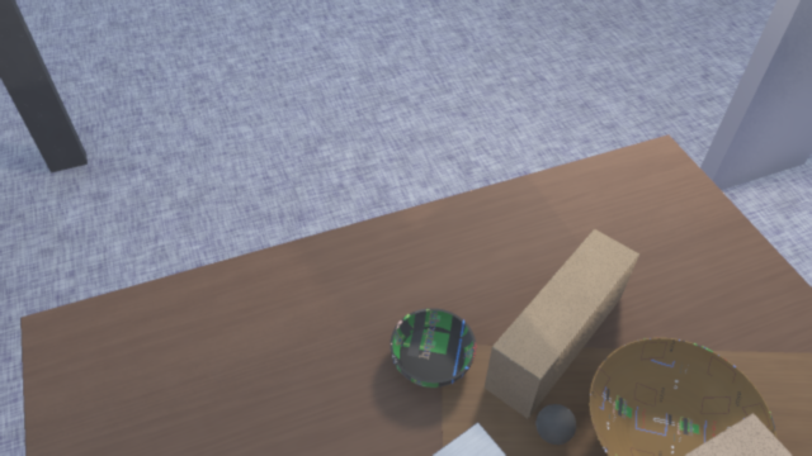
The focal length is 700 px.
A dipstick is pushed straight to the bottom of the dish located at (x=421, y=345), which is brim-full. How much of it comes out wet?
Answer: 24 millimetres.
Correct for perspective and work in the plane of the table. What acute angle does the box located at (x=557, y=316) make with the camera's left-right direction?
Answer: 50 degrees.
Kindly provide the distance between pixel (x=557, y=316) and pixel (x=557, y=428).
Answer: 111 millimetres.
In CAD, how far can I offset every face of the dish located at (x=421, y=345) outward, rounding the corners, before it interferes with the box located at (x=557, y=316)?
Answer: 20 millimetres.
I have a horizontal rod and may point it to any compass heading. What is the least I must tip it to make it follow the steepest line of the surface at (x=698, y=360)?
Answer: 52 degrees.
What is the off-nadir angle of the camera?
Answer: 41 degrees.
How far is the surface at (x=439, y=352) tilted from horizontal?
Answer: 0 degrees.
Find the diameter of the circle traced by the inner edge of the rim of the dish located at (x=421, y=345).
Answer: 88 millimetres.
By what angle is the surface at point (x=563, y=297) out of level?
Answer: 0 degrees.
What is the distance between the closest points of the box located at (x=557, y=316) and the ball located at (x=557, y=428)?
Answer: 8 millimetres.
